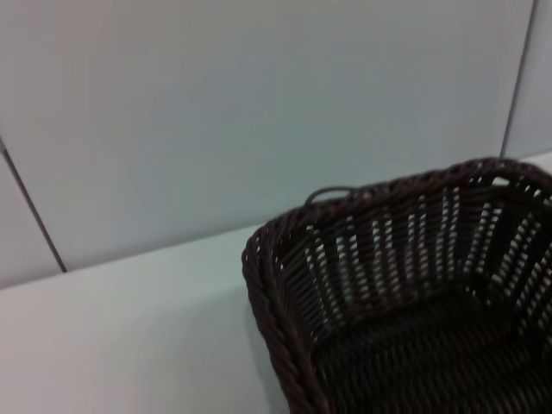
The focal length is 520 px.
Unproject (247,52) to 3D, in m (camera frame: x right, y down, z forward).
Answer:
(-0.019, -0.126, 0.422)

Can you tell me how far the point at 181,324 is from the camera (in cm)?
44.7

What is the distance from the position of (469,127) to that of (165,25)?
323mm

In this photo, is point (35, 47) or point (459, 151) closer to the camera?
point (35, 47)

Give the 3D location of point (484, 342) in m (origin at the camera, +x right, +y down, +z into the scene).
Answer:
(0.161, 0.101, 0.399)

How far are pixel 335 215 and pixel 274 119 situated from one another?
14.0 cm

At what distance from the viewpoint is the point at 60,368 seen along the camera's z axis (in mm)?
425

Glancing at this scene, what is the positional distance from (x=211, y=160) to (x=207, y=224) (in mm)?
78

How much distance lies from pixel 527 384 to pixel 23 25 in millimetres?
430

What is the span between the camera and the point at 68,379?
16.39 inches

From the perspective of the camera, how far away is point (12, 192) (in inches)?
17.75

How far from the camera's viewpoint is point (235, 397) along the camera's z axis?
1.277 feet

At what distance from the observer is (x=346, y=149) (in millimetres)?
517

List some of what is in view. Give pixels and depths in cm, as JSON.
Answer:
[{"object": "brown basket", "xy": [405, 285], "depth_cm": 43.5}]

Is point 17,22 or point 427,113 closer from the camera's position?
point 17,22

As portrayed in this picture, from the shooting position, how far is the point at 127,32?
0.389 meters

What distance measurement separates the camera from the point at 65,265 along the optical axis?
51.9 cm
